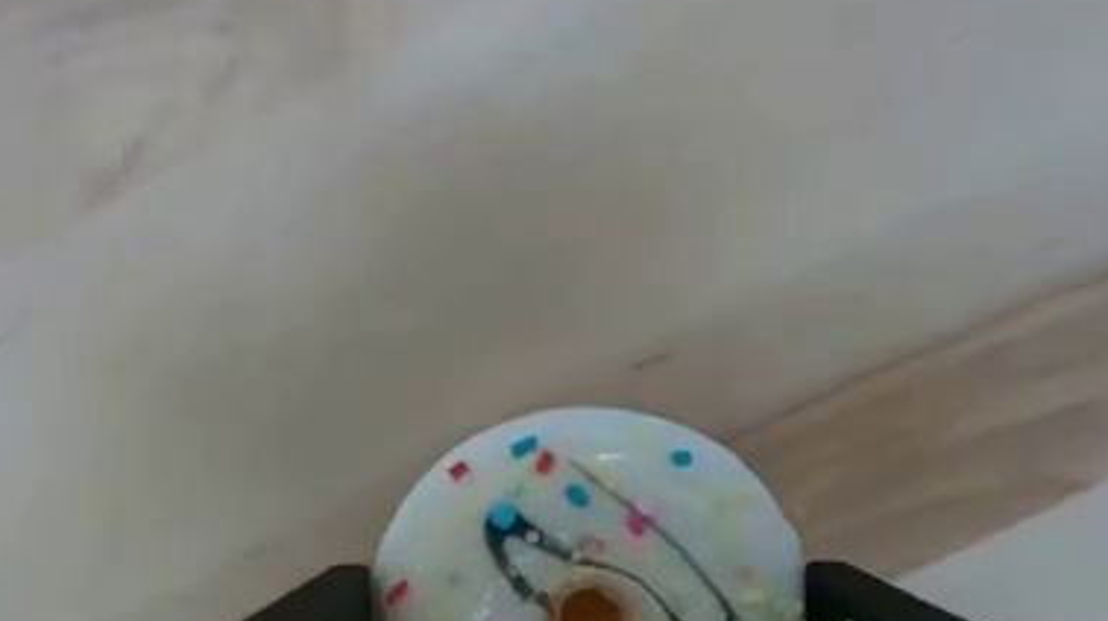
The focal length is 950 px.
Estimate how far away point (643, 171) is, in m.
0.111
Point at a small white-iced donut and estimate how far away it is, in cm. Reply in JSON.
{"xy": [590, 552], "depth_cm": 10.2}
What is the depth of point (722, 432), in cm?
11.9
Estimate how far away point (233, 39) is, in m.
0.106
